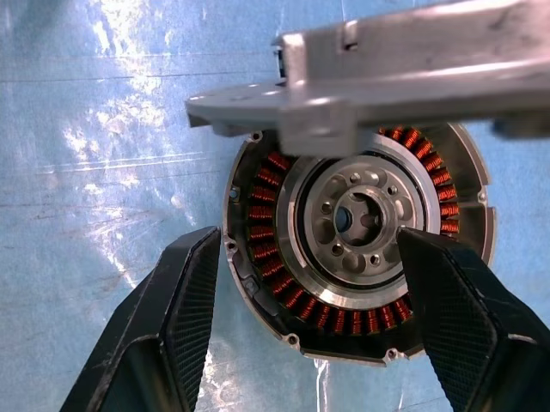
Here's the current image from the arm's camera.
> Is the point at <240, 54> located more distant from the camera compared to the point at <375, 268>?
yes
> Is the point at <117, 333> located more distant from the camera compared to the spoked rotor near <354, 220>?
no
> how far the motor housing near <275, 257> from the spoked rotor near <354, 220>
1.2 in
> Does the motor housing near <275, 257> fall at a range of less than 3 in from the camera?
no
> how far away is the point at <368, 251> from the camera in this shot
4.5 in
> Please report the distance between the lens and the point at <468, 157>.
4.6 in
> What is the depth value of the point at <19, 302>?
4.5 in
> Find the depth of the point at <68, 168>.
4.7 in
